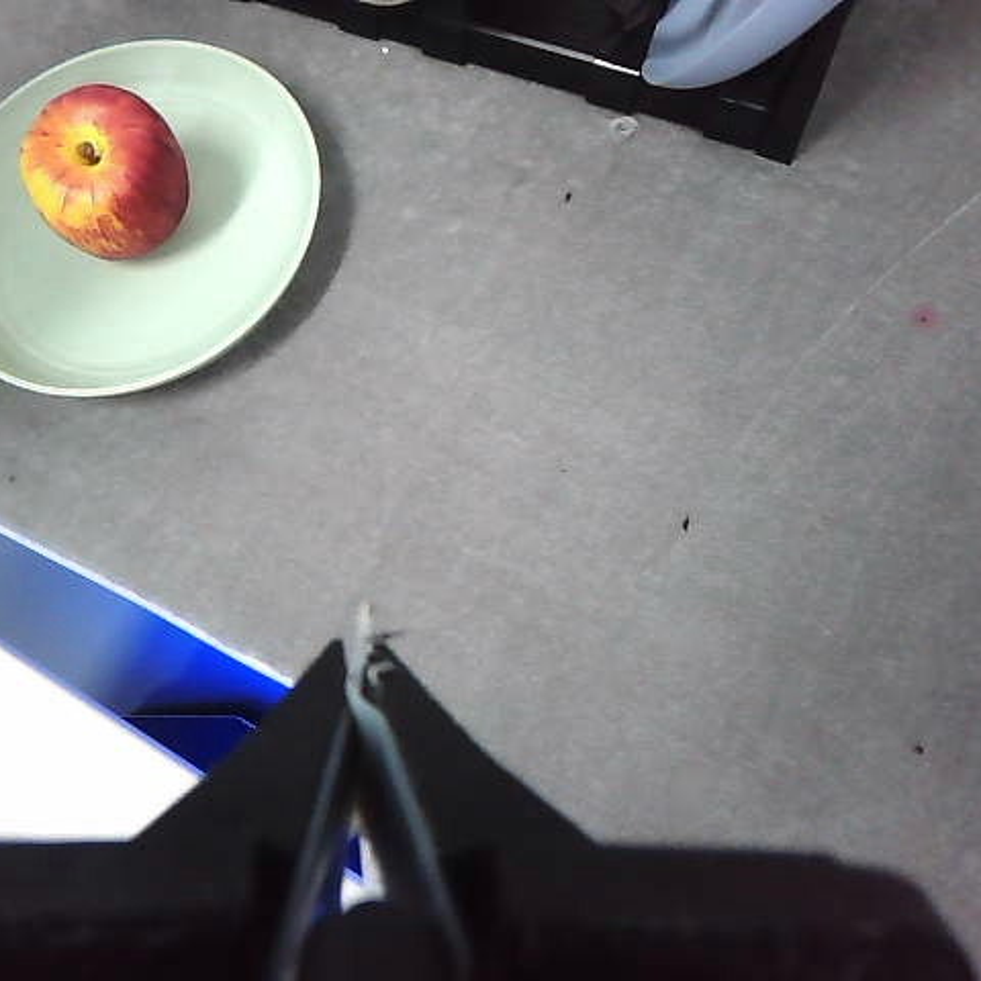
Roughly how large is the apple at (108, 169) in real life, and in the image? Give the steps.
Physical span ≈ 6.9 cm
Edges: (50, 228), (160, 118)
Apparent span = √((160 - 50)² + (228 - 118)²) = 156 px
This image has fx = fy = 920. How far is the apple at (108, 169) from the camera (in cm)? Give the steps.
Distance from the camera = focal length × physical span / apparent span = 920 × 6.9 / 156 = 40.7 cm
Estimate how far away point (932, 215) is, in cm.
39.9
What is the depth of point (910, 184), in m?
0.406
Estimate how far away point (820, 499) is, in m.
0.368
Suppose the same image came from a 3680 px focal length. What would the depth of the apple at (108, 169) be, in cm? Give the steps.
Distance from the camera = focal length × physical span / apparent span = 3680 × 6.9 / 156 = 162.8 cm
